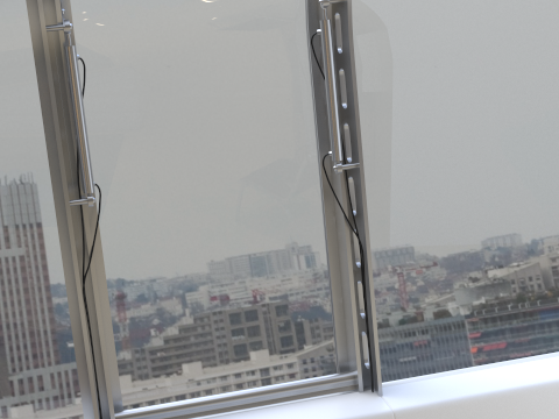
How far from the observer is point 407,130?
19.2 feet

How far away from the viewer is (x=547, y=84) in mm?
5982

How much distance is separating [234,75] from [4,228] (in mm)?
1471

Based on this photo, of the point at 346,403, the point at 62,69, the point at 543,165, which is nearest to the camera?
the point at 62,69

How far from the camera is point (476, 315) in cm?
612

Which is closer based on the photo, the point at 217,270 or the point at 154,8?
the point at 154,8

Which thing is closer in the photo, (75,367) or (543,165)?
(75,367)

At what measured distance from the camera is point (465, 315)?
6101mm

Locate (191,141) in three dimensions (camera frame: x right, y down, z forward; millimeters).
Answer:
(-475, -368, 5573)

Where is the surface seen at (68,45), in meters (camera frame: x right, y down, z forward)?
(-1.04, -0.81, 5.08)

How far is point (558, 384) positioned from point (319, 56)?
223cm

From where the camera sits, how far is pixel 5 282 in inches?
215

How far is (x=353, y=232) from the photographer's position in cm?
577

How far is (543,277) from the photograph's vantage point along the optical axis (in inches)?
243

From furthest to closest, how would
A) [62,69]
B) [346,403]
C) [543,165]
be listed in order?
[543,165]
[346,403]
[62,69]

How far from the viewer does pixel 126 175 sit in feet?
18.1

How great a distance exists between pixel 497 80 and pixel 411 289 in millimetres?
1295

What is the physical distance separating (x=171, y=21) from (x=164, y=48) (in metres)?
0.15

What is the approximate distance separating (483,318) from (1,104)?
301 centimetres

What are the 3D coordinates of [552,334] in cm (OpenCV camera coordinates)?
(165, 76, 625)

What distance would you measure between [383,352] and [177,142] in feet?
5.65

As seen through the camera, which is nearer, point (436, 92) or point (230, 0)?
point (230, 0)

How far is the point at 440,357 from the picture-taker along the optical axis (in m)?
6.11
